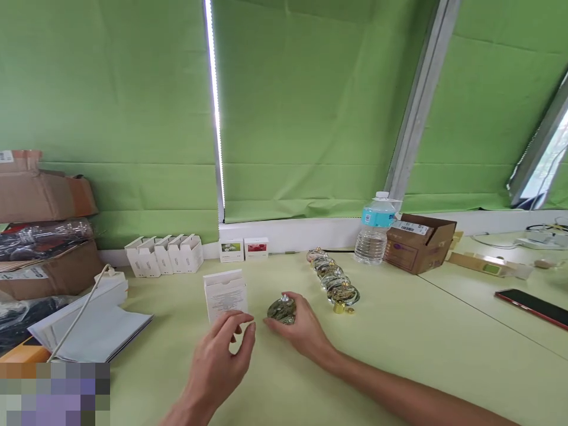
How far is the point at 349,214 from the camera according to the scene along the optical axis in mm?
840

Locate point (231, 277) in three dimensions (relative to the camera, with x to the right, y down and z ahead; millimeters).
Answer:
(-108, 173, 375)

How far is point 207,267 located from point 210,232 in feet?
0.482

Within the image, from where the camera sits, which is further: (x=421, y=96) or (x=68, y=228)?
(x=421, y=96)

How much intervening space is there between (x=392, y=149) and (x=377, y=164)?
8.7 cm

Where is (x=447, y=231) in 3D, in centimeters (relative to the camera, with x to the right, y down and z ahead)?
(47.9, 7.2, 59.4)

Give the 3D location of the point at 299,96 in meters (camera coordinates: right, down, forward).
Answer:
(0.048, -0.510, 0.608)

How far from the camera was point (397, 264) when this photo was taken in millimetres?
635

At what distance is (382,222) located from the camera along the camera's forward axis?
57.2cm

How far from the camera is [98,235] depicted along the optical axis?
0.500m

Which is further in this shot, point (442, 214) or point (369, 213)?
point (442, 214)

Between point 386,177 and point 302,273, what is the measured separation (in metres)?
0.623

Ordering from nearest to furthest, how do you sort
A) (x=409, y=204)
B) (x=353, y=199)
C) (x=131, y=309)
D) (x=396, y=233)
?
(x=131, y=309) → (x=396, y=233) → (x=353, y=199) → (x=409, y=204)

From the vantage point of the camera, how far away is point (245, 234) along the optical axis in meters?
0.618

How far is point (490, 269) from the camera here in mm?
646

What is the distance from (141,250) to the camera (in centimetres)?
48.7

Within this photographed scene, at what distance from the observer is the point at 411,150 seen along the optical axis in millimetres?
742

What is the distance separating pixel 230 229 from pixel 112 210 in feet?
1.255

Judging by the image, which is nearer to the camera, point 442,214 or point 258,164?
point 258,164

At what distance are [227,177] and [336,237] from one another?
512mm

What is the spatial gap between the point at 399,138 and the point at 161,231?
0.952 meters

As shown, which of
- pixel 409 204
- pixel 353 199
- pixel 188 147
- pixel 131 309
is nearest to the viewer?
pixel 131 309

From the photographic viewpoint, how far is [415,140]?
72.2 cm
